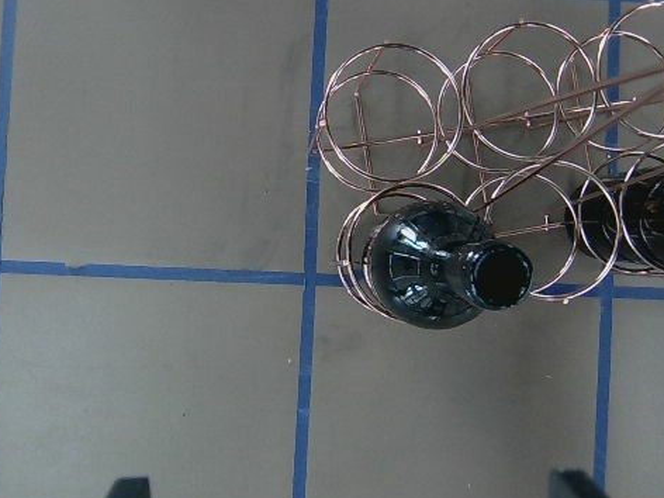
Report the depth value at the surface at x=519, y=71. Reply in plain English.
I'd say 52.6 centimeters.
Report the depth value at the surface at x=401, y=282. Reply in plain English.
I'd say 34.1 centimeters.
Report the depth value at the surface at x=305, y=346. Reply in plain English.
I'd say 51.0 centimeters.
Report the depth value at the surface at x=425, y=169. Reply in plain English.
I'd say 50.6 centimeters.
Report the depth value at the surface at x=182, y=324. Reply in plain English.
I'd say 50.2 centimeters.
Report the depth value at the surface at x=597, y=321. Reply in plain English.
I'd say 52.9 centimeters.
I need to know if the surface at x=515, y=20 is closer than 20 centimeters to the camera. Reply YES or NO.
NO.
